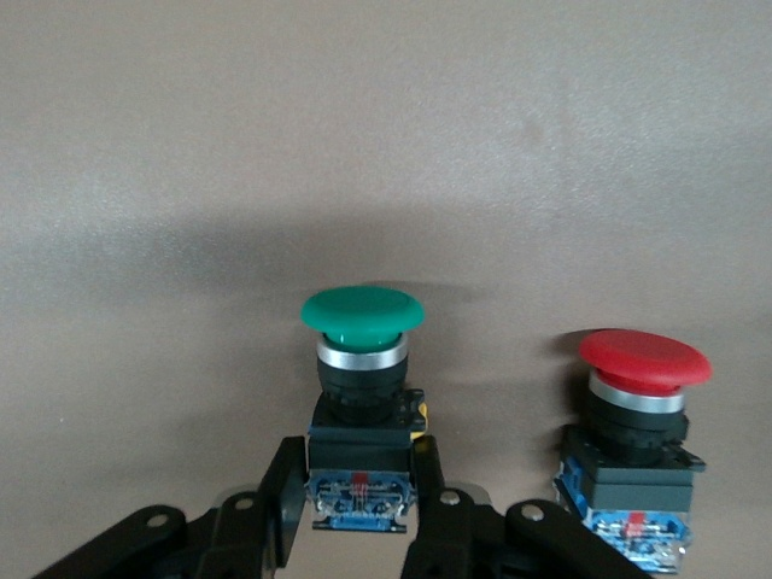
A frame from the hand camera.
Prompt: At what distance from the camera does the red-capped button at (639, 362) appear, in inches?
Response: 5.7 in

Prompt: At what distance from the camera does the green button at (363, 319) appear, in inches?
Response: 5.4 in

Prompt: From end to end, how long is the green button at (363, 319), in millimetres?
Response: 37 mm

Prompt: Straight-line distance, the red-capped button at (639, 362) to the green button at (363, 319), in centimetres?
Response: 8.6 cm

